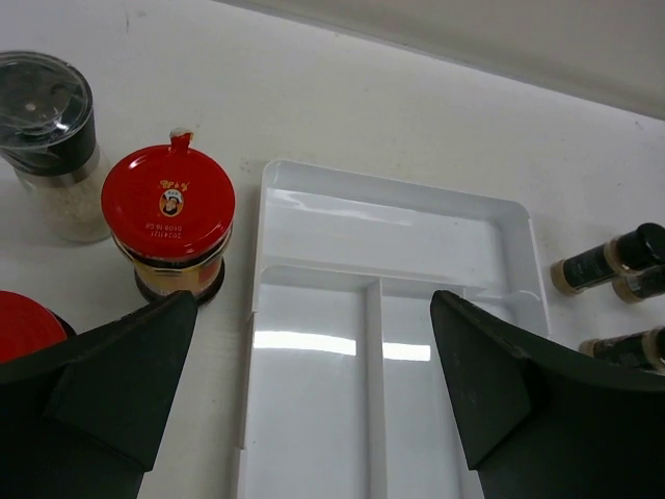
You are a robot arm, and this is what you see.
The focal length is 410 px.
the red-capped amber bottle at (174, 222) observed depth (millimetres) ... 203
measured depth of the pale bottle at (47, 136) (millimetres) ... 207
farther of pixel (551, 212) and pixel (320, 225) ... pixel (551, 212)
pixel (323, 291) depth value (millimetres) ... 354
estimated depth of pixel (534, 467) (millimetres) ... 78
